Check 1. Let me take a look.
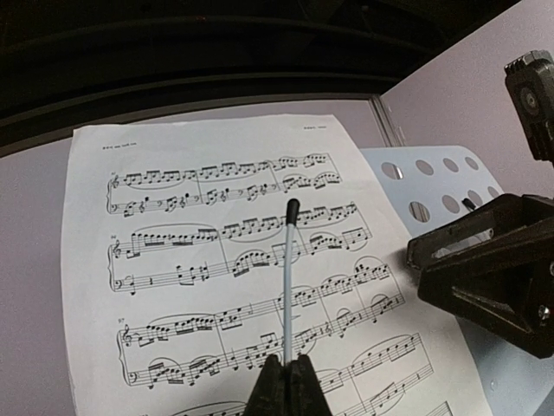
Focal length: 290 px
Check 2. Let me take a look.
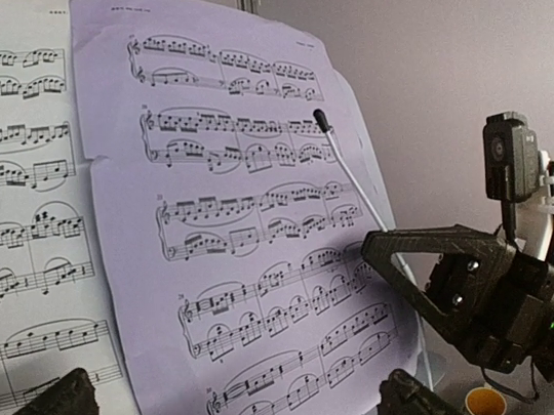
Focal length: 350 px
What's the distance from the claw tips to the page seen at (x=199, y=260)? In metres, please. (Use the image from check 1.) 0.083m.
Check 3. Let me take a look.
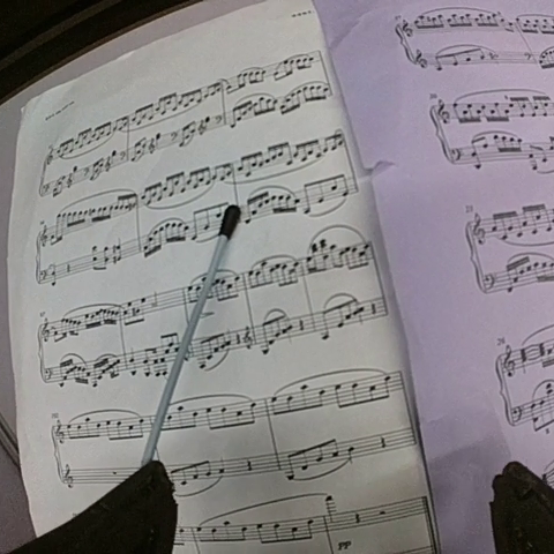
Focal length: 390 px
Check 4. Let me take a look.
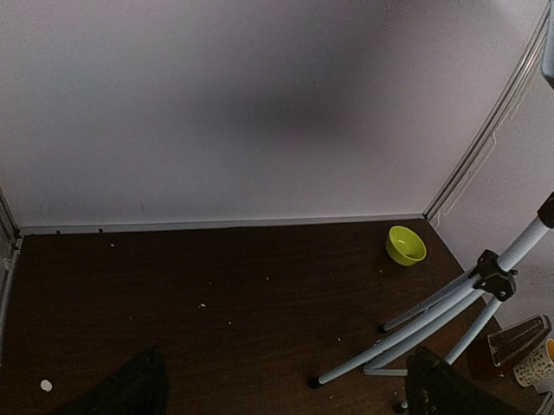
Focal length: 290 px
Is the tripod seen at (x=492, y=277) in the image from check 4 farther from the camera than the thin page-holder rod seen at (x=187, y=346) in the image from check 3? Yes.
